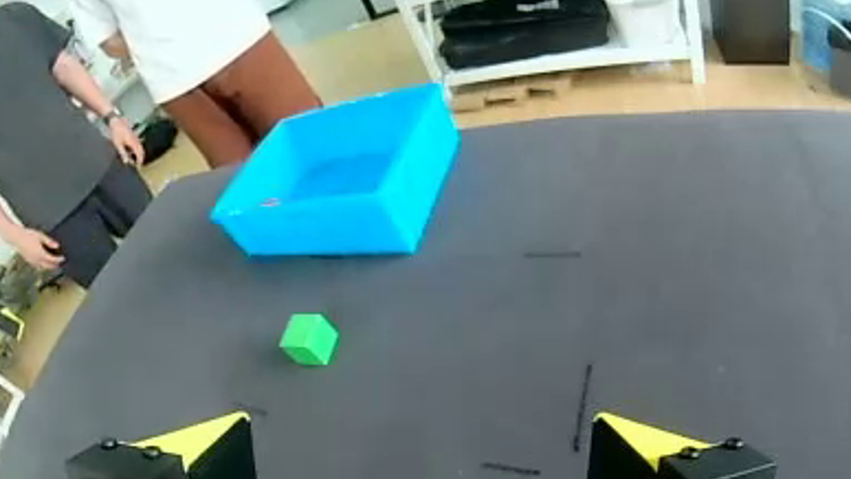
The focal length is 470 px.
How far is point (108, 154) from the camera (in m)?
1.096
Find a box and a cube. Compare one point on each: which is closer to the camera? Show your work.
Box: at (317, 225), depth ≈ 40.5 cm
Cube: at (308, 337), depth ≈ 34.8 cm
Comparison: 34.8 < 40.5
Answer: cube
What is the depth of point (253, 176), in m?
0.491
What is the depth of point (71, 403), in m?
0.465
